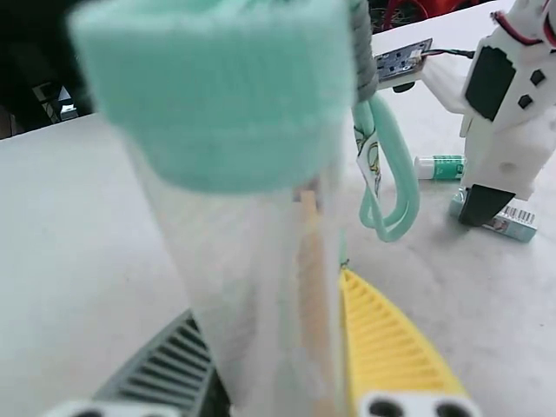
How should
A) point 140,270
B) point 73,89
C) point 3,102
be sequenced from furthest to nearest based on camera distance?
point 3,102 > point 73,89 > point 140,270

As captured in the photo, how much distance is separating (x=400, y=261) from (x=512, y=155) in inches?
4.07

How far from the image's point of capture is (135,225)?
32.5 cm

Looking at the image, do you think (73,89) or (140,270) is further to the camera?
(73,89)

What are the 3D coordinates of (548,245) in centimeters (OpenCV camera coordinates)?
(19.1, 2.7, 27.7)

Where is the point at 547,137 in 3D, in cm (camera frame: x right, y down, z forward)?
(13.8, -3.5, 20.0)

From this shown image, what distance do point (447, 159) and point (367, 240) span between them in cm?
10.1

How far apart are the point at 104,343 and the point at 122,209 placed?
0.122 metres

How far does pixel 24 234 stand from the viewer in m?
0.328

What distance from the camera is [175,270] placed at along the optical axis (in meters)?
0.291

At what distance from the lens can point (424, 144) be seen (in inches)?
14.39

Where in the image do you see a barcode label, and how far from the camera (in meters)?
(521, 215), 0.284 meters

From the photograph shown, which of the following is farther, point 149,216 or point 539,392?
point 149,216

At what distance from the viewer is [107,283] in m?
0.288

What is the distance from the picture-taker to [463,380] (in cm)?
22.0

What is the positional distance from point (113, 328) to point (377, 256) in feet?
0.617

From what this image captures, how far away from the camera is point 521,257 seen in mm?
272

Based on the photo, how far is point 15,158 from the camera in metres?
0.399
